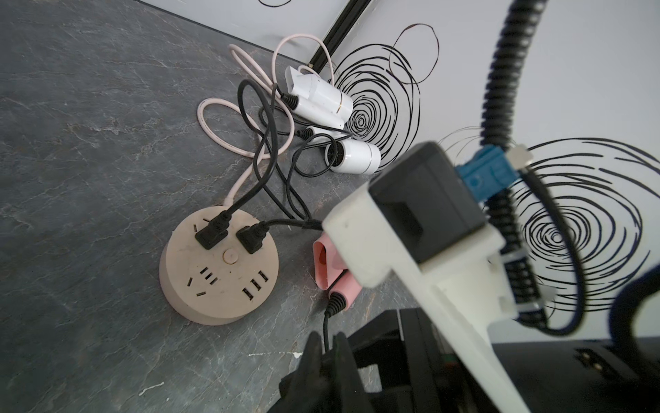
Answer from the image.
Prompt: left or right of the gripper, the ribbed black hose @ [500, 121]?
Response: right

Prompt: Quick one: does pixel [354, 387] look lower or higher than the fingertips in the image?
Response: lower

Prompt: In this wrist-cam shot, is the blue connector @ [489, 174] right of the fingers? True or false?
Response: true

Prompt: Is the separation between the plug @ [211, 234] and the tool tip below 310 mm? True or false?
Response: true

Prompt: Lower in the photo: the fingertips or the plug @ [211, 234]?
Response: the fingertips

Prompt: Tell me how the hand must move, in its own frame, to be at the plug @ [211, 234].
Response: 108 mm to the left, then 29 mm down, then 120 mm forward

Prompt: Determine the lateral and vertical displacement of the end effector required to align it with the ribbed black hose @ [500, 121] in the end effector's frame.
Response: 59 mm to the right, then 78 mm up

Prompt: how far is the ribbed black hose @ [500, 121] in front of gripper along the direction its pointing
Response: ~20 mm

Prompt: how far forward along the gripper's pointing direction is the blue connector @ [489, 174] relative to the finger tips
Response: ~11 mm

